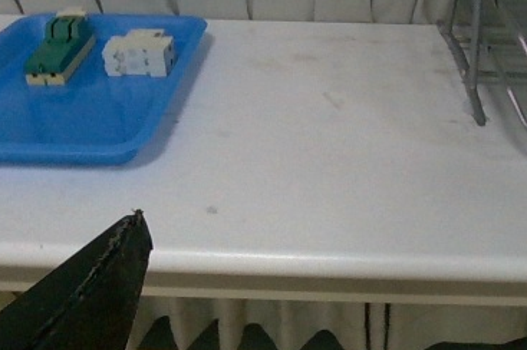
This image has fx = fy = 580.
Would the white block seen at (138, 52) have to shift right in the image to move horizontally toward the green-and-cream block seen at (56, 49)?
no
If the white block seen at (138, 52) and the green-and-cream block seen at (56, 49) were swept leftward together in the camera's view, which of the white block seen at (138, 52) or the green-and-cream block seen at (56, 49) would be at the back, liable to be bumped from behind?
the white block
